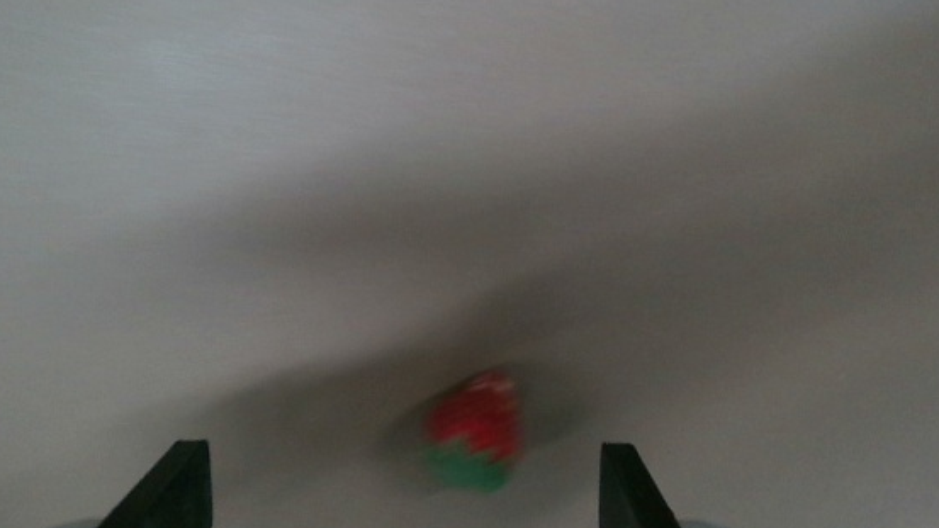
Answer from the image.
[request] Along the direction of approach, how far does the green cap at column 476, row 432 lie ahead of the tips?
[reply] About 36 millimeters.
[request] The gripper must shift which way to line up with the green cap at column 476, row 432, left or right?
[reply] Right.
